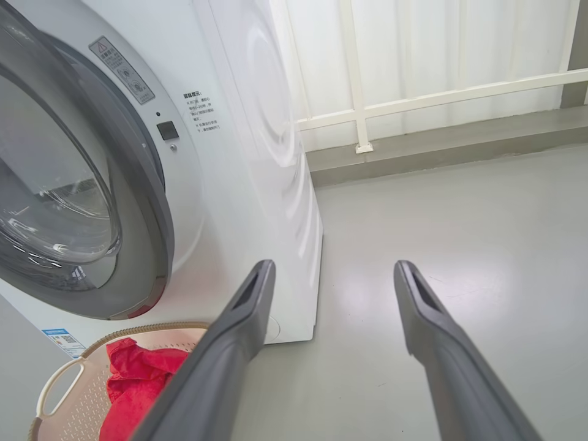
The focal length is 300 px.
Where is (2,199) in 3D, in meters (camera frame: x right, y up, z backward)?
(-0.479, 0.033, -0.529)

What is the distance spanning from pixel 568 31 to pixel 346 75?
880mm

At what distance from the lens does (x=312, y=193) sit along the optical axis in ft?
3.051

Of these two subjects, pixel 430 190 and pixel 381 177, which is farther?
pixel 381 177

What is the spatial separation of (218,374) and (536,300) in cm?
77.3

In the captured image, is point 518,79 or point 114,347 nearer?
point 114,347

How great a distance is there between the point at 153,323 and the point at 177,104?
1.535 ft

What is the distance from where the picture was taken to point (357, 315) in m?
0.699

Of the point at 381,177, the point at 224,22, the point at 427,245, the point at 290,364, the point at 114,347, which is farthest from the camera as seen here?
the point at 381,177

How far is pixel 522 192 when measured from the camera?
3.137 ft

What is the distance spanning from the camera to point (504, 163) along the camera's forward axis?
115.6cm

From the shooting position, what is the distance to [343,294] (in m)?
0.774

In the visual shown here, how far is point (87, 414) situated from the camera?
0.562 metres

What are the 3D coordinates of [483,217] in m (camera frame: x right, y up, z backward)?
(0.597, 0.011, -0.897)

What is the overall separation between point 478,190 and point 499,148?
297 millimetres

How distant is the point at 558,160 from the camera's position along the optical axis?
1074 millimetres

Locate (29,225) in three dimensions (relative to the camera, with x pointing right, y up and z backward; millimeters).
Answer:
(-450, -9, -547)

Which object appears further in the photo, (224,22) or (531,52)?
(531,52)

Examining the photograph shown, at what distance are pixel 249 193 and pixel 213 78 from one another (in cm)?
15.5

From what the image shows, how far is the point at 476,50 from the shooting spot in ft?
3.909

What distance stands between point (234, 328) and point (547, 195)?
3.870 feet

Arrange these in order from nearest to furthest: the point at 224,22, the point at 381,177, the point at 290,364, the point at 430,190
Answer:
the point at 224,22, the point at 290,364, the point at 430,190, the point at 381,177

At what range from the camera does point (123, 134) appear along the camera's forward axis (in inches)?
14.44
